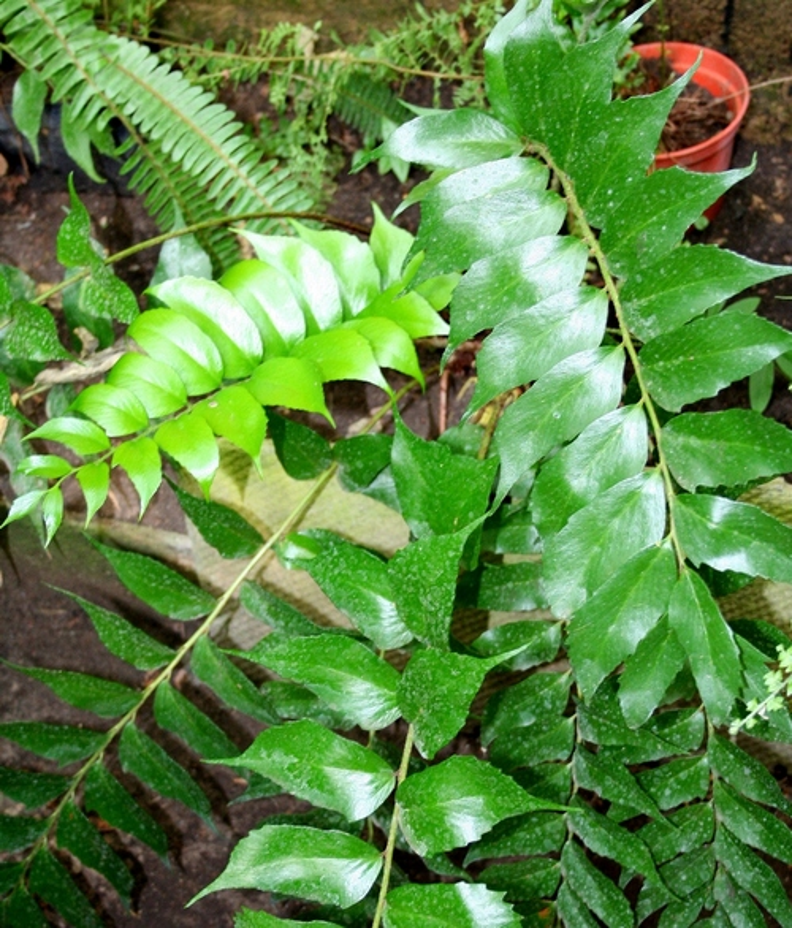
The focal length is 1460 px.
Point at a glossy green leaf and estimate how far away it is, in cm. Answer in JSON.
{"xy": [301, 865], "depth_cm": 79.2}
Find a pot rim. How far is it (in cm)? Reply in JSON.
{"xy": [724, 75], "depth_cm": 124.3}
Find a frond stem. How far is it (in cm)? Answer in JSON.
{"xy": [624, 330], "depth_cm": 81.7}
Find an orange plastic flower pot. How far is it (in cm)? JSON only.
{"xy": [718, 87], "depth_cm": 124.8}
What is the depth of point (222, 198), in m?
1.180
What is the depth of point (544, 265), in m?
0.826
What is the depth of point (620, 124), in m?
0.800
